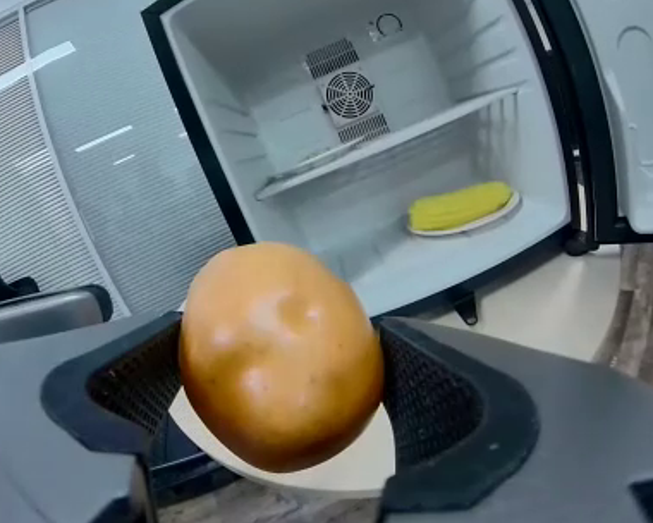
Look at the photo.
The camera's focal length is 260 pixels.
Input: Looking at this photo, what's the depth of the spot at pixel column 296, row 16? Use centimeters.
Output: Somewhere near 27.0cm.
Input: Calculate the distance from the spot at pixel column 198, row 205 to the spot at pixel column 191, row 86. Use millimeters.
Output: Somewhere around 1019mm.
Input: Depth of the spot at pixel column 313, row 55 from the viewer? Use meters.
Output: Roughly 0.348m.
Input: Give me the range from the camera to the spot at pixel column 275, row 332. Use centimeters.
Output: Roughly 6.6cm from the viewpoint.
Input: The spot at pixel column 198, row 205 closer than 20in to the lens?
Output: No
